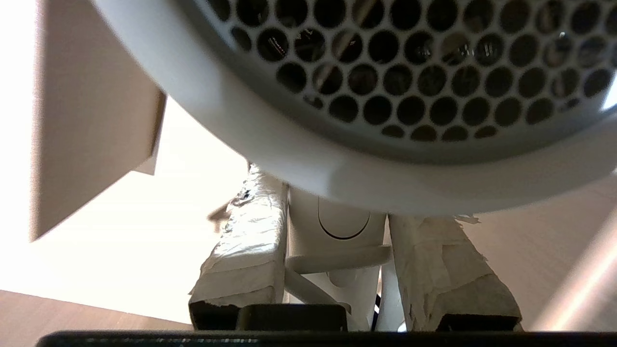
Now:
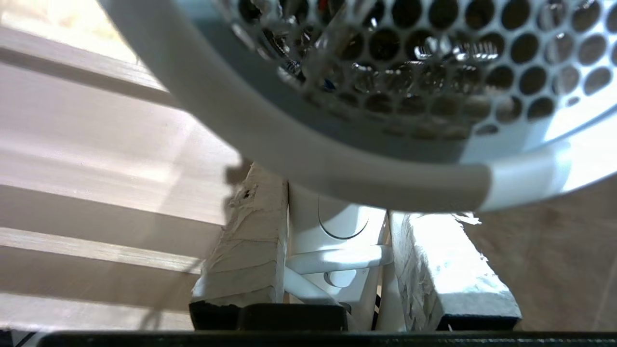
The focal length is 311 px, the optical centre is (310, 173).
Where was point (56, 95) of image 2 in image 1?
out of view
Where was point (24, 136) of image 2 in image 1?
out of view
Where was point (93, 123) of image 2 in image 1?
out of view
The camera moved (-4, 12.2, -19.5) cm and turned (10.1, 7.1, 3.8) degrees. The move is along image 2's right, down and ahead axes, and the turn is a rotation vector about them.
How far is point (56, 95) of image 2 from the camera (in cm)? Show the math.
Same point in image 1: out of view, so can't triangulate
Estimated depth ≈ 35.4 cm
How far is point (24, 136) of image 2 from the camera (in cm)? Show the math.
Same point in image 1: out of view, so can't triangulate
Estimated depth ≈ 35.5 cm
